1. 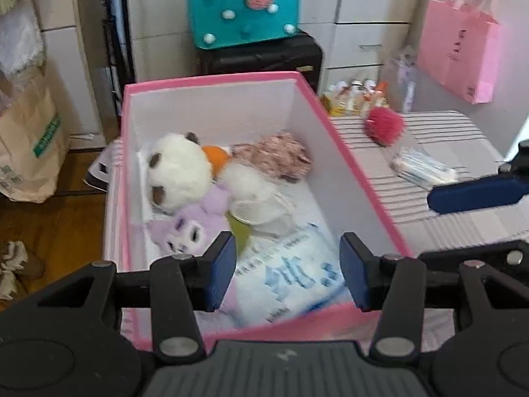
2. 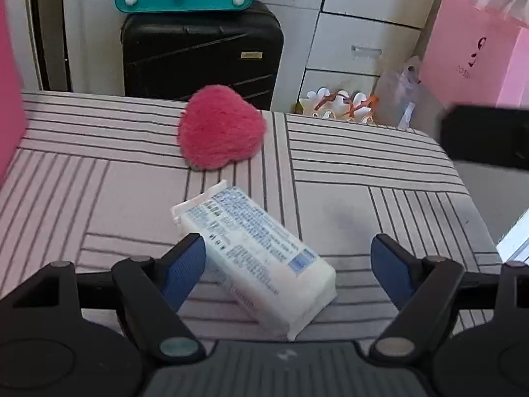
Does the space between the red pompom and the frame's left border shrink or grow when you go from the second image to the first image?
grow

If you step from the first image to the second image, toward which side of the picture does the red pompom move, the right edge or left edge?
left edge

